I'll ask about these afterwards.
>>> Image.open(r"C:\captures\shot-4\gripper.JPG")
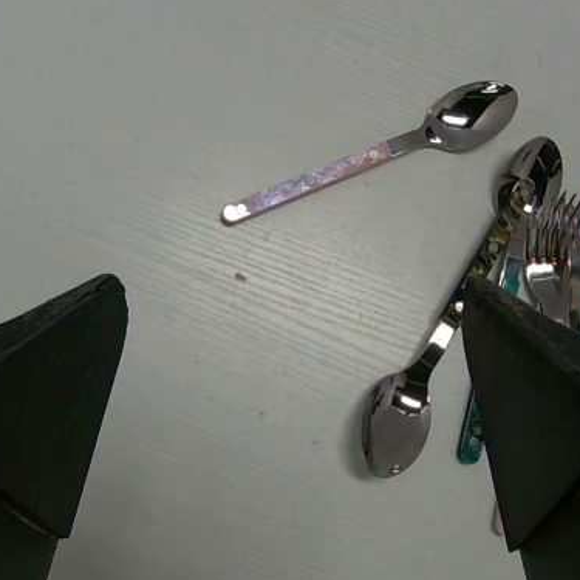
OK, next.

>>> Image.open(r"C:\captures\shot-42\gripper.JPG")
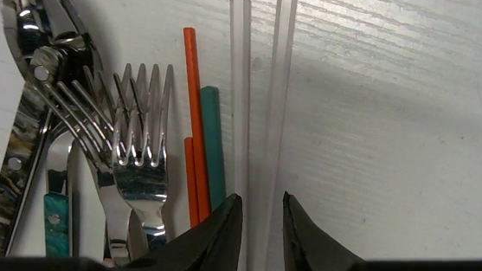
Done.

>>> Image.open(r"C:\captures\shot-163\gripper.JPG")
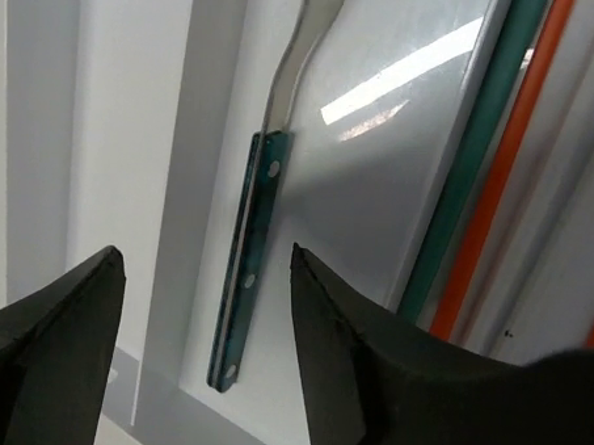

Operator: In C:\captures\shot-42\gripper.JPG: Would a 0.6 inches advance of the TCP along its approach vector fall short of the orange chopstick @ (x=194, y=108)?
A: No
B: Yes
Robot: B
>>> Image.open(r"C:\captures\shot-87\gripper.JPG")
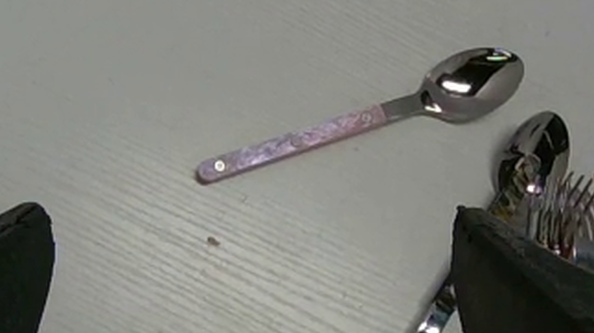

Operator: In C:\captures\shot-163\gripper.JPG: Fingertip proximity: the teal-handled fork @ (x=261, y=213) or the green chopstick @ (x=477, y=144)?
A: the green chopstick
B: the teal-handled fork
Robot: B
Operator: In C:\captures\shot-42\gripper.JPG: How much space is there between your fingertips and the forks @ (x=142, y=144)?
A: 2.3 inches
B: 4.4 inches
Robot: A
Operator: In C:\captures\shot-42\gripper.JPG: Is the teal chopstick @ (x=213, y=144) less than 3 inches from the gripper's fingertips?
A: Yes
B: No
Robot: A
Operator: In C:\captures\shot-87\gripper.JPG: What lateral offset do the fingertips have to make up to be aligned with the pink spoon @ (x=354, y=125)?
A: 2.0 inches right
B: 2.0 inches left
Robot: A
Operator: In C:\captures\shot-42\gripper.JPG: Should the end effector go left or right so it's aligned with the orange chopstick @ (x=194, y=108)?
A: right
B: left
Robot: B
